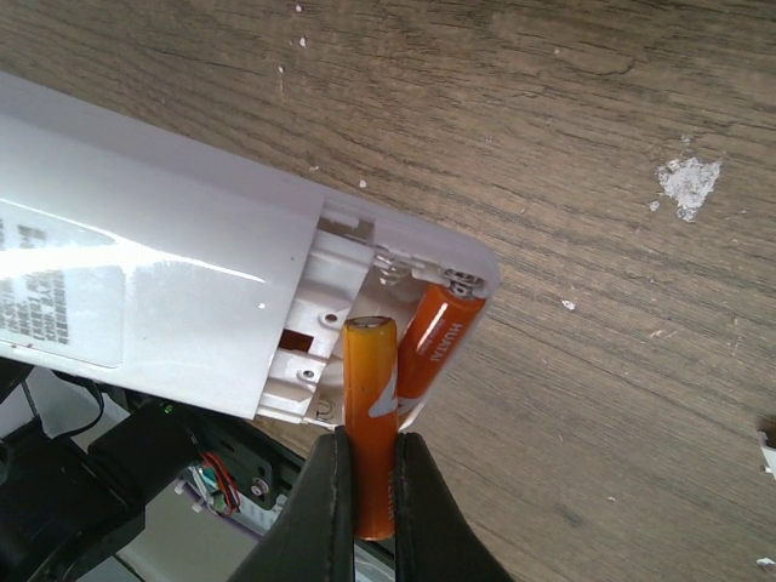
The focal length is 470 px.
Determine the length of the orange battery @ (x=370, y=340). Use cm. Number only. 4.2
The orange battery @ (x=370, y=340) is how far from the camera, in cm? Number only. 8.2
